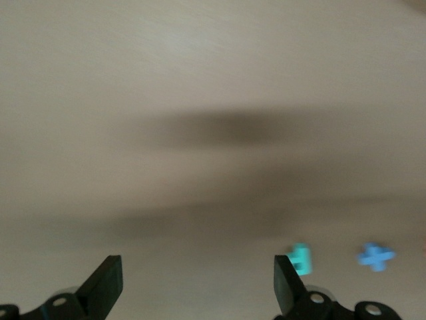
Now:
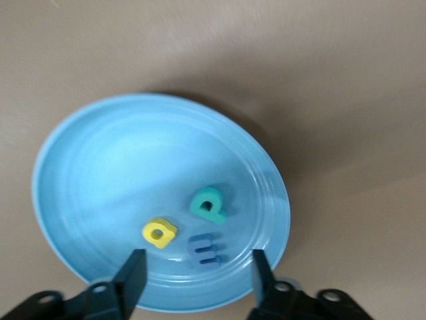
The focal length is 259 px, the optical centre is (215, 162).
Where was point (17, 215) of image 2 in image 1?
out of view
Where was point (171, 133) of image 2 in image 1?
out of view
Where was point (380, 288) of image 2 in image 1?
[58, 281]
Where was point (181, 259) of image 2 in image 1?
out of view
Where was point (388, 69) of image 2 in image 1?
[42, 83]
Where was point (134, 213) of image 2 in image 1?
out of view
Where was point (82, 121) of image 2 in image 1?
out of view
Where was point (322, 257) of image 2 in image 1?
[2, 238]
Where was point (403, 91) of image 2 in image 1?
[56, 104]
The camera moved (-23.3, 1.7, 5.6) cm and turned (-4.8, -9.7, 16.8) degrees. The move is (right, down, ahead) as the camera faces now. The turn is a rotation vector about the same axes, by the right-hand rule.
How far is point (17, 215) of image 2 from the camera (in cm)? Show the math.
Same point in image 1: out of view, so can't triangulate
Estimated depth ≈ 23.4 cm
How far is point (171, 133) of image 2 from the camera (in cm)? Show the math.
Same point in image 1: out of view, so can't triangulate
Estimated depth ≈ 18.8 cm
